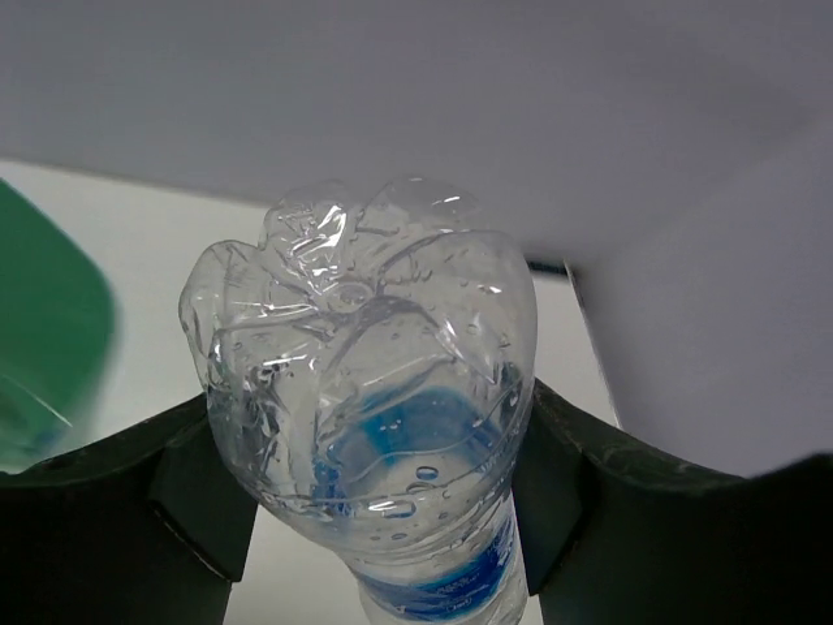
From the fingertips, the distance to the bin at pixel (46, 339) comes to 0.280 m.
